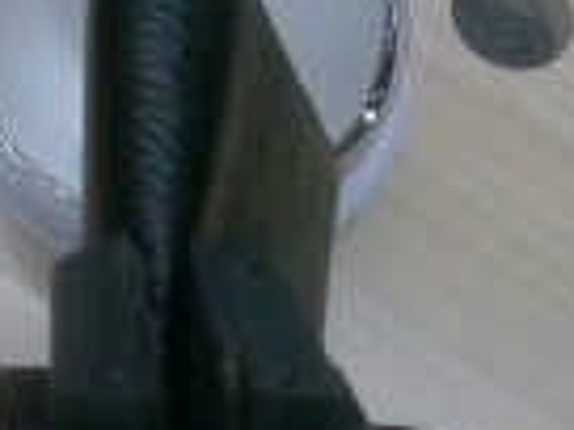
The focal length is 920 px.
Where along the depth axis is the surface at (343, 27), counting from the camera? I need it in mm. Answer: About 266 mm
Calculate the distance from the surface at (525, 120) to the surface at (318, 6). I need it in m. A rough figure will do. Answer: About 0.14 m
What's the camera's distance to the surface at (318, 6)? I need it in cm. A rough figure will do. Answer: About 27 cm
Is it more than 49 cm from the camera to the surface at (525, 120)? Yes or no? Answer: No
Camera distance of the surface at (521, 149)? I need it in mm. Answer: About 379 mm
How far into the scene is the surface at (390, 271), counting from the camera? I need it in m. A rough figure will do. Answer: About 0.35 m
